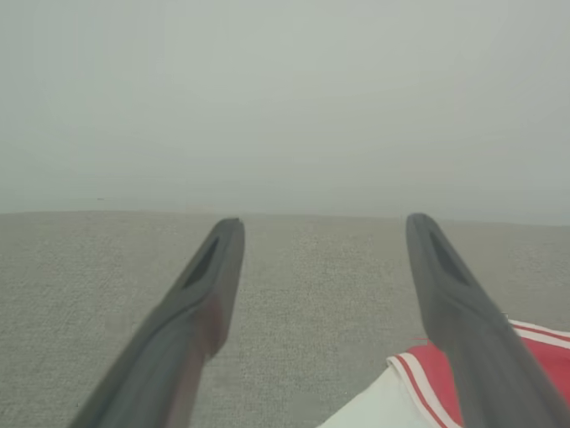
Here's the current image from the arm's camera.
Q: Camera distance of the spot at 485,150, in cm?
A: The spot at 485,150 sits about 60.2 centimetres away.
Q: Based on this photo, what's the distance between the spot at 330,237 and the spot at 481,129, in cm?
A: My estimate is 32.9 centimetres.
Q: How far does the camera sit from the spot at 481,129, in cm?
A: 58.7 centimetres or so.
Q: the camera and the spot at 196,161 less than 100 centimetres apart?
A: yes
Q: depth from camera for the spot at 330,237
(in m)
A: I'd say 0.431 metres.
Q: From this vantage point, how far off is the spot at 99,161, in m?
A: Roughly 0.624 metres from the viewpoint.
